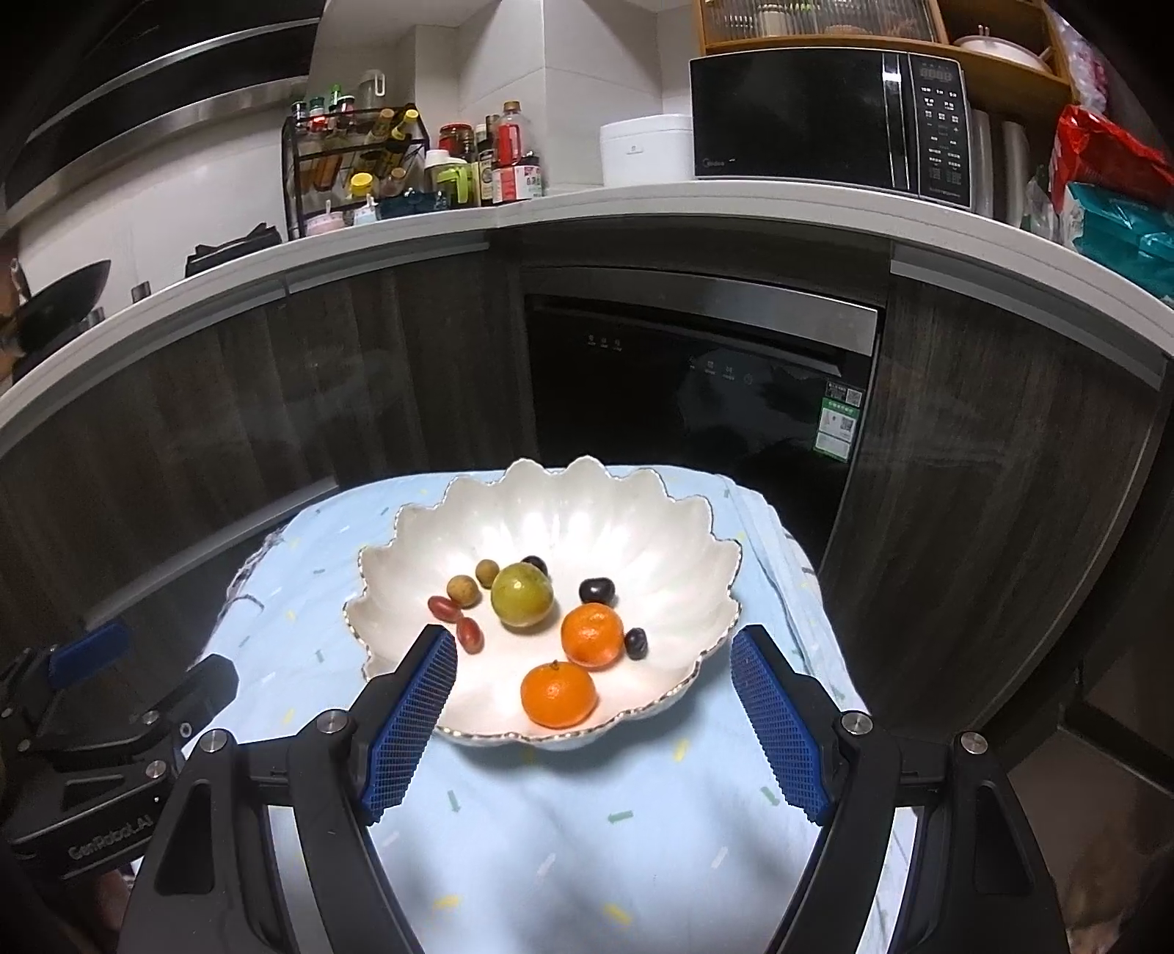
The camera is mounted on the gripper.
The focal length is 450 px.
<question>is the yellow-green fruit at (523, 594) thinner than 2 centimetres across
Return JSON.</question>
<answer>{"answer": false}</answer>
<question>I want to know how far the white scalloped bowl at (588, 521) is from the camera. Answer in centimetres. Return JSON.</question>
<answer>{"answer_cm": 41.5}</answer>
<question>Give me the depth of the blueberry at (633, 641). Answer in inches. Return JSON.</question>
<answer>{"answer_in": 11.8}</answer>
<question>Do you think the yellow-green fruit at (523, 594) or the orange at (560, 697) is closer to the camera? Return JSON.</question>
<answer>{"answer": "orange"}</answer>
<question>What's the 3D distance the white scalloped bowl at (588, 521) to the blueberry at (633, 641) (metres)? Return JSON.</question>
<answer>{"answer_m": 0.142}</answer>
